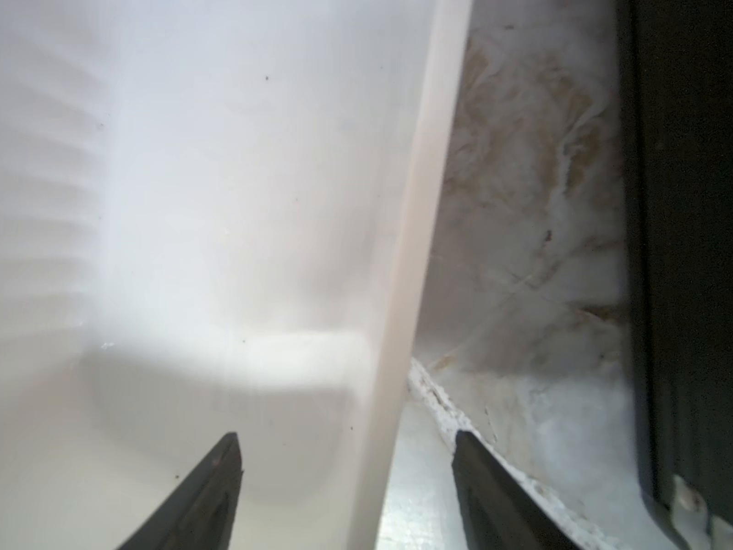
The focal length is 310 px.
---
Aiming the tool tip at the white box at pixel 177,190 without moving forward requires 75 millimeters to the left and 59 millimeters up.
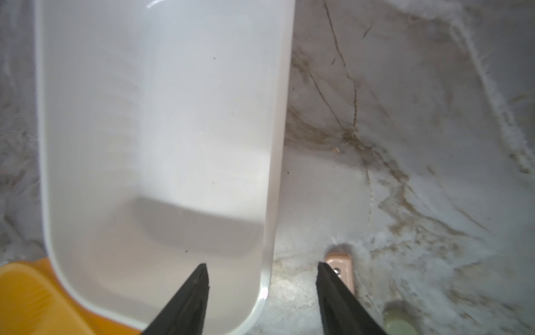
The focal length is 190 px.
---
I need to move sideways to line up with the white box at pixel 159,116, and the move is 103 millimeters to the left.
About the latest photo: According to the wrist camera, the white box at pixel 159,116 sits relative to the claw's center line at 47 millimeters up.
